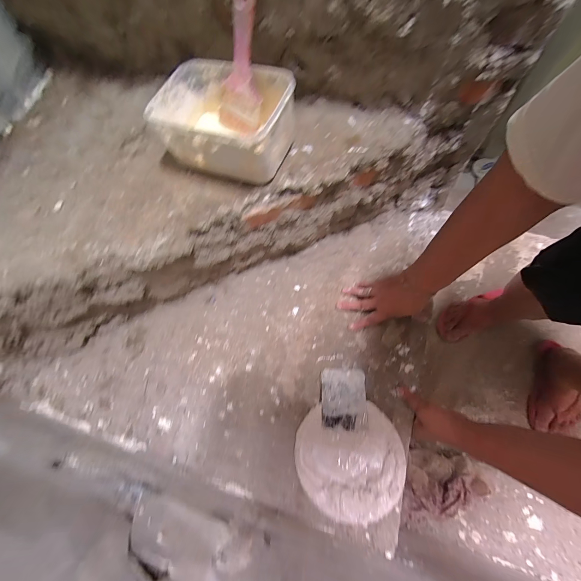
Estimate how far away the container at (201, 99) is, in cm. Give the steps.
Opposite edges: (143, 117), (295, 117)
Physical span parallel to the image plane ≈ 23.0 cm
Span in the image = 295 - 143 = 152 px
Focal length ≈ 270 px
Distance = focal length * physical span / span in the image = 270 * 23.0 / 152 = 40.9 cm
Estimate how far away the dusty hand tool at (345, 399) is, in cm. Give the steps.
Opposite edges: (348, 368), (348, 431)
Physical span parallel to the image plane ≈ 11.2 cm
Span in the image = 431 - 368 = 63 px
Distance = focal length * physical span / span in the image = 270 * 11.2 / 63 = 48.0 cm
